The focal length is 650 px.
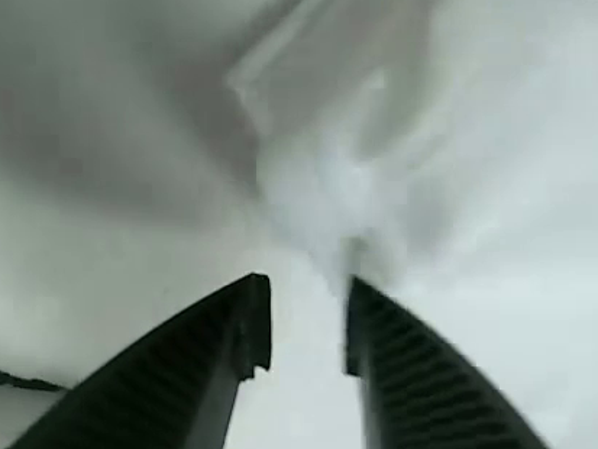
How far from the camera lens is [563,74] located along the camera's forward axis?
10.8cm

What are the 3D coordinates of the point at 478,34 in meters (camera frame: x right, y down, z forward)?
(0.029, -0.031, 0.105)

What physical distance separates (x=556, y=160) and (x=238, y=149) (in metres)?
0.059

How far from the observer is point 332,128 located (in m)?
0.119

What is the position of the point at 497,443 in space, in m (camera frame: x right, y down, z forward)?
(0.026, 0.029, 0.087)

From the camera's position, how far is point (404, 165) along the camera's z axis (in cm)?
12.2

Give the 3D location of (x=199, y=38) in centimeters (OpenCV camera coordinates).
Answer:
(-1.7, -3.2, 11.2)

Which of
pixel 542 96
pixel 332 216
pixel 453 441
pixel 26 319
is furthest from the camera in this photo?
pixel 26 319

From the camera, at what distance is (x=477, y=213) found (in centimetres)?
12.6

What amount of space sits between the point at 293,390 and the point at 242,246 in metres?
0.046

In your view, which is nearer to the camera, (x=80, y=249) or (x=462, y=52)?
(x=462, y=52)

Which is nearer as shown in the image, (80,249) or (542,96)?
(542,96)

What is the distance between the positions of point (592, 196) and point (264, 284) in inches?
2.57

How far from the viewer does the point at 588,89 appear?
0.356ft

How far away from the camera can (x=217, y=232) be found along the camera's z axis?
0.138 metres

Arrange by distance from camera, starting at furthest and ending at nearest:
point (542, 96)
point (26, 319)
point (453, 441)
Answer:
point (26, 319)
point (542, 96)
point (453, 441)

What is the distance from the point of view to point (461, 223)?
12.8 cm

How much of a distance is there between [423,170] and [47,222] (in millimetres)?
81

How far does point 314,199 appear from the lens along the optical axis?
12.9 centimetres

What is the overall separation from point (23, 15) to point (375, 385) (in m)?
0.087

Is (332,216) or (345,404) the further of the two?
(345,404)

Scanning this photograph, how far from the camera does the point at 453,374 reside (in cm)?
10.2
